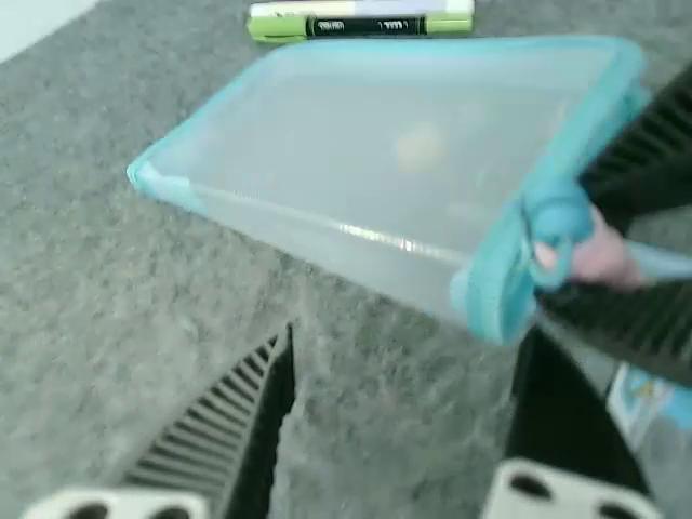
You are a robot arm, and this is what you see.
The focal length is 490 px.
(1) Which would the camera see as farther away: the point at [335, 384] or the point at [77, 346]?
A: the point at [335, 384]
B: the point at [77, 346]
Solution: B
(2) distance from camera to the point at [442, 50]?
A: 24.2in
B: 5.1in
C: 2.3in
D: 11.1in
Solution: D
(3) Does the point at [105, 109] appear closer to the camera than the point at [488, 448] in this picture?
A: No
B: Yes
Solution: A
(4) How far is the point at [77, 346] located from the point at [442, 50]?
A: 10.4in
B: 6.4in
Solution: A
